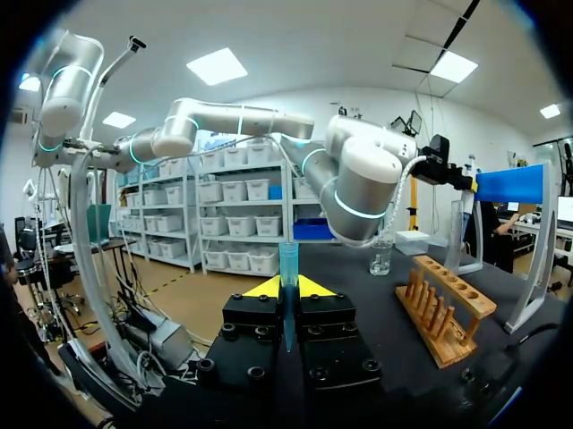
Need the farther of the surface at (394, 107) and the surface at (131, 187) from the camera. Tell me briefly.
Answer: The surface at (131, 187) is further.
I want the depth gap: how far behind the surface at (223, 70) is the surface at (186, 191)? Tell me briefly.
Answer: Around 0.45 m, I think.
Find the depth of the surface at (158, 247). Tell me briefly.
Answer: Looks like 2.47 m.
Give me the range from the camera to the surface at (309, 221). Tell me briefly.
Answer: Maybe 2.40 m.
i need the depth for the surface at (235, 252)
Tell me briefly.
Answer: The depth is 2.20 m.
